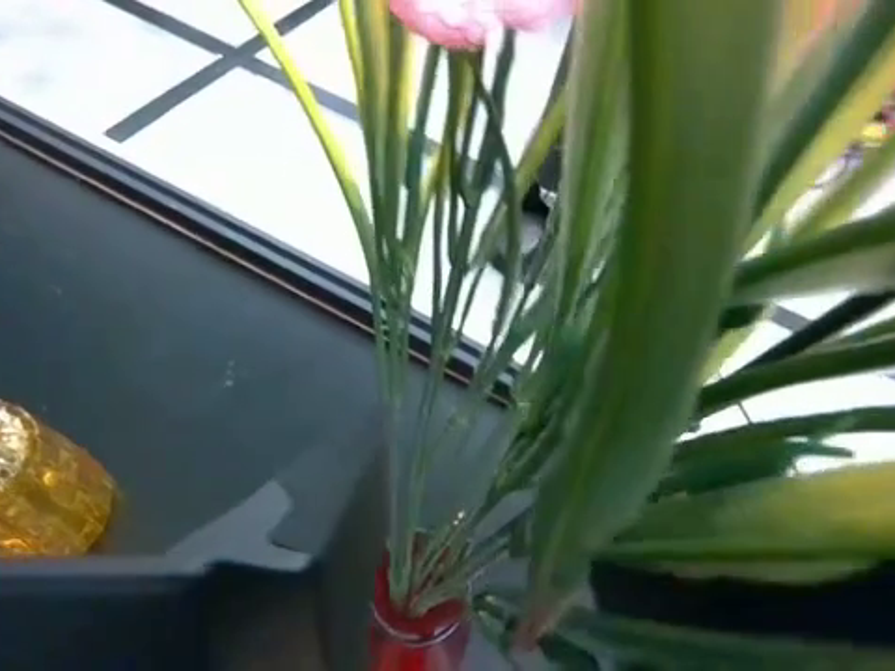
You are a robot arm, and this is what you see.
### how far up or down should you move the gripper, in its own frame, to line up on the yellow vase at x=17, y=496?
9.7 centimetres down

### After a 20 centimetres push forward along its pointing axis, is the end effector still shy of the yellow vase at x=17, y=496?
no

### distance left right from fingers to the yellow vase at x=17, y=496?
18.4 centimetres left

